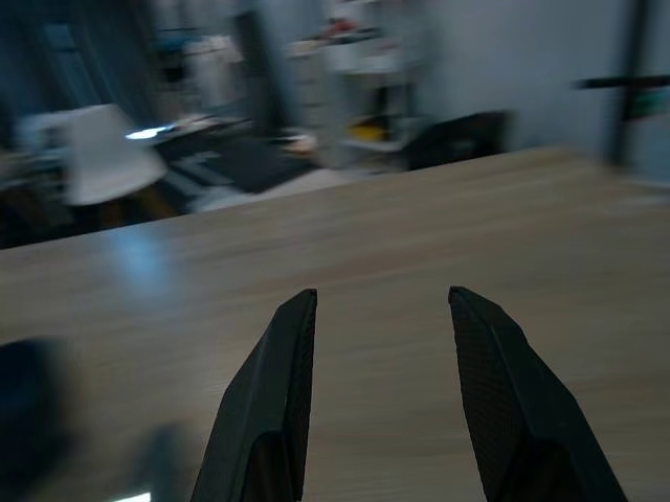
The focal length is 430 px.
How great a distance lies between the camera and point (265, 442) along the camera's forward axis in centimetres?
6.4

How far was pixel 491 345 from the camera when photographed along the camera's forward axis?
0.080 meters

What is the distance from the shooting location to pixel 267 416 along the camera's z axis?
0.066 m

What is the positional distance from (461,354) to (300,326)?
0.037 metres

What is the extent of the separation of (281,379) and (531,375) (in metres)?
0.043

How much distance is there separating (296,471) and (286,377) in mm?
15

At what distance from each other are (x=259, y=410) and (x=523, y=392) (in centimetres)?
4.3

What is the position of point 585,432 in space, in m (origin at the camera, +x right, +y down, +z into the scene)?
(0.038, 0.029, 0.065)

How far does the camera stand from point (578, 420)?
0.066 metres

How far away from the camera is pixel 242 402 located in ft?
0.226

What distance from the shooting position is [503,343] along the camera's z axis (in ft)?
0.259

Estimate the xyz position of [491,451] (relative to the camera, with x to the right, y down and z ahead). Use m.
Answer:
(0.028, 0.037, 0.076)

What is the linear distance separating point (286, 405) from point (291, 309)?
26mm

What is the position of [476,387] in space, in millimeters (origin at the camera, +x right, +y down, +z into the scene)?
(28, 28, 84)

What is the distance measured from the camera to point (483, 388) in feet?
0.267

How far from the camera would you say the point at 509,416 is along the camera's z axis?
0.230ft

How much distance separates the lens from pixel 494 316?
8.7 centimetres
